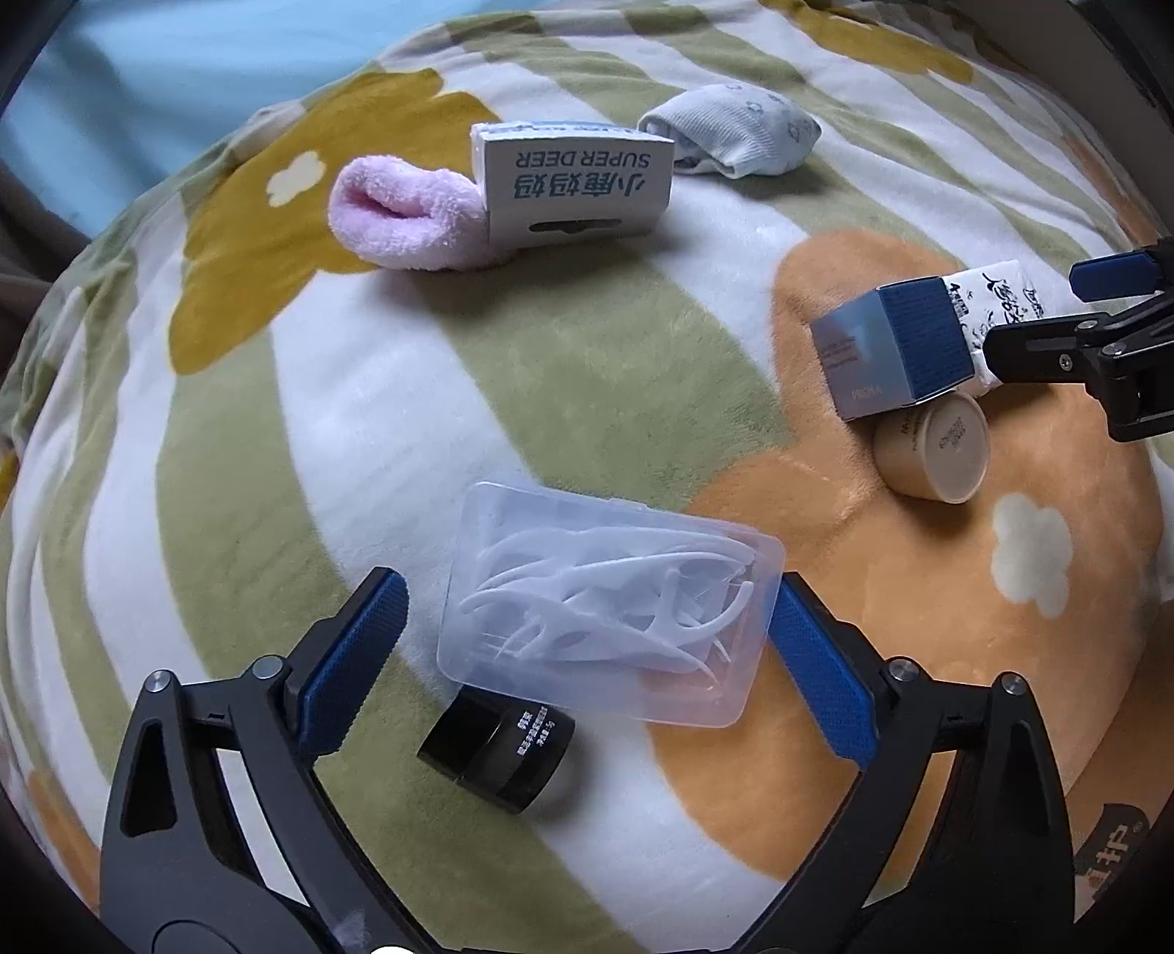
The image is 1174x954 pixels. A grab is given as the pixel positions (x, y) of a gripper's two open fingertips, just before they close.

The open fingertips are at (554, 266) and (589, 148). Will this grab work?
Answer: Yes

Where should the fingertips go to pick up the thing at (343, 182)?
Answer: [[470, 270], [481, 148]]

